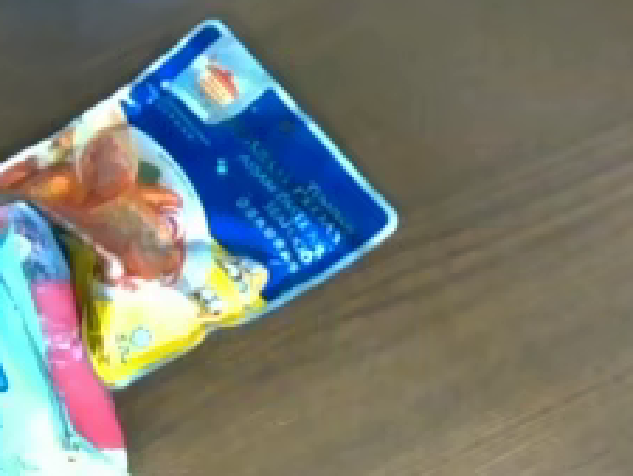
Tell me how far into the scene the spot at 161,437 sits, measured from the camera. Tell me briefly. Measured from the camera, the spot at 161,437 is 390 millimeters away.
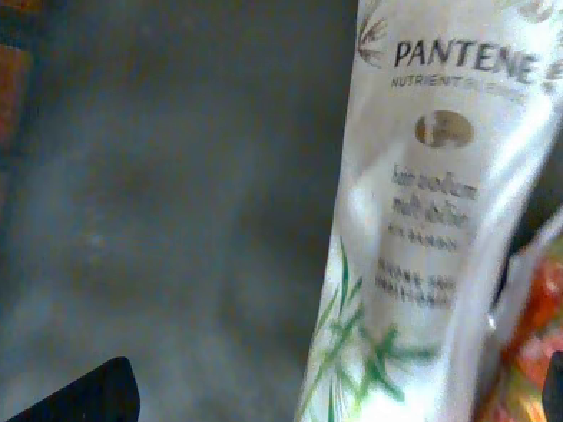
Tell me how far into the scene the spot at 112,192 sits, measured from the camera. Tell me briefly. Measured from the camera, the spot at 112,192 is 163 millimeters away.
